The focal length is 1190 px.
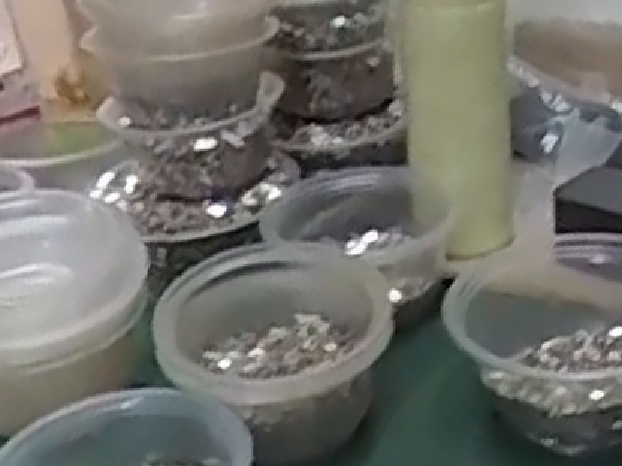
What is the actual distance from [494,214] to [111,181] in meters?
0.247

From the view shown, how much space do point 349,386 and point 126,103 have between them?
240 millimetres

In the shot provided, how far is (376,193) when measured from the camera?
735 mm

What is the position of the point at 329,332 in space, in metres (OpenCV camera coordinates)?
(0.010, 0.052, 0.630)

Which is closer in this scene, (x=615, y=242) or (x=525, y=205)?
(x=615, y=242)

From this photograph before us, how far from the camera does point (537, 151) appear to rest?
849mm

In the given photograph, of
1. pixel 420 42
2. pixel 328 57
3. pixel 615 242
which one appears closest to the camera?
pixel 615 242

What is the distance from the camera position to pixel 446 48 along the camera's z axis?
2.300 ft

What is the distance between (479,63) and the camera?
2.366 feet

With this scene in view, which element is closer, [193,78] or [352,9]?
[193,78]

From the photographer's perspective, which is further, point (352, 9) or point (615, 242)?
point (352, 9)

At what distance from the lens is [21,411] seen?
64.5cm

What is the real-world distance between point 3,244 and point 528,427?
1.010 feet

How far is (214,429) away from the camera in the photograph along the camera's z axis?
0.554m

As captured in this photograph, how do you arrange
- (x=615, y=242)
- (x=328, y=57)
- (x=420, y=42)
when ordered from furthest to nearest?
1. (x=328, y=57)
2. (x=420, y=42)
3. (x=615, y=242)

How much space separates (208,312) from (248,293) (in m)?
0.025

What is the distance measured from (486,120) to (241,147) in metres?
0.156

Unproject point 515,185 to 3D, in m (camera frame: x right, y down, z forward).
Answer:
(0.141, -0.033, 0.816)

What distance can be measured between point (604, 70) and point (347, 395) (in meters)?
0.375

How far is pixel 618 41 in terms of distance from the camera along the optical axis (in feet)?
2.687

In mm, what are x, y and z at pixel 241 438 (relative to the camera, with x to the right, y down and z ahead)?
(-32, 94, 549)

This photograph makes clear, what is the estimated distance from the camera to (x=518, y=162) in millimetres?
851

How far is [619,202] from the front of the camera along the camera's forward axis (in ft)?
2.225
